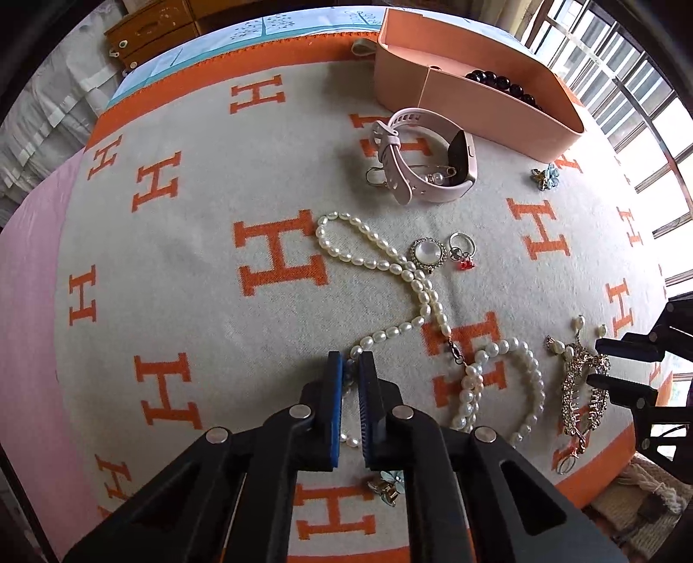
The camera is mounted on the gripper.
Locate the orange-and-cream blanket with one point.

(173, 269)

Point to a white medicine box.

Not visible

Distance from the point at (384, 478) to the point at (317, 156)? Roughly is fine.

Around 0.19 meters

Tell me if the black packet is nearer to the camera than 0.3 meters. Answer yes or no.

No black packet in view

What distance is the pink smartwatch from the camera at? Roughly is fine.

Around 0.15 meters

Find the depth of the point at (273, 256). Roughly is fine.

Around 0.14 meters

